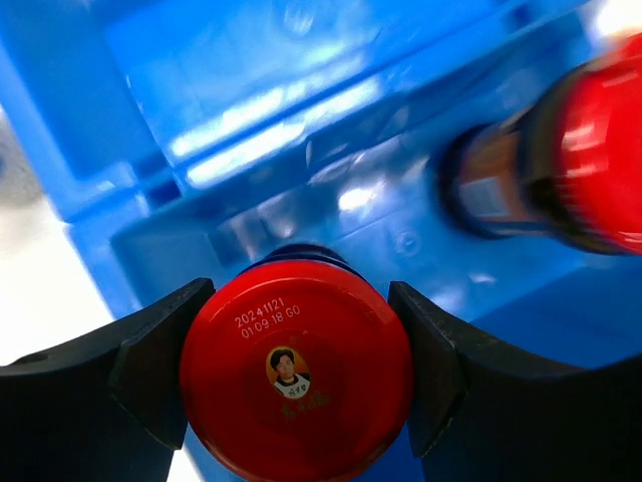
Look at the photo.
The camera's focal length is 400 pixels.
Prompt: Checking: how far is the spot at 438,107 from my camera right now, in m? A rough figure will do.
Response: 0.21

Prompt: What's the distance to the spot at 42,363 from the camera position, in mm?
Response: 71

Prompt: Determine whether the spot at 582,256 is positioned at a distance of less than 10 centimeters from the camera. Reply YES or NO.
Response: NO

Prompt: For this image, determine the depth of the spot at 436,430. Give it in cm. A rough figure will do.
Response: 9

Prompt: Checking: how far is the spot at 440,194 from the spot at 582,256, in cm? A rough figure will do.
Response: 10

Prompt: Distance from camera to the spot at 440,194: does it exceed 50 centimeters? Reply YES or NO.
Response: NO

